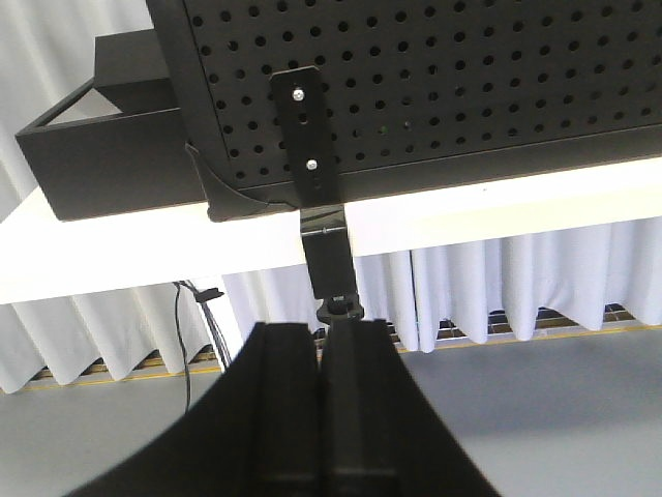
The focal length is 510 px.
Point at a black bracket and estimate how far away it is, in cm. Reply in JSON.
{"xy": [297, 88], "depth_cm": 30.9}
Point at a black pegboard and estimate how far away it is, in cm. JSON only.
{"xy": [428, 80], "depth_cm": 30.8}
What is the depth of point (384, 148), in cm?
33.2
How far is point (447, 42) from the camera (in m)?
0.296
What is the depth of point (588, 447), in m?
1.069
